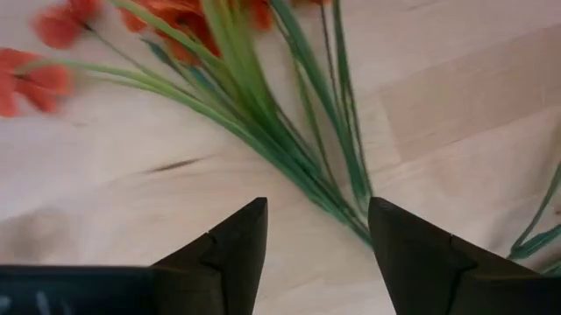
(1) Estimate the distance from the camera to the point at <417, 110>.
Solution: Around 17 cm.
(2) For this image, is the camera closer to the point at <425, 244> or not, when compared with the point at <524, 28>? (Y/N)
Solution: Y.
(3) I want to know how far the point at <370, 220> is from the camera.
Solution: About 10 cm.
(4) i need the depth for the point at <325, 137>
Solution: Its depth is about 17 cm.
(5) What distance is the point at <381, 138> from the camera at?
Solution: Somewhere near 17 cm.
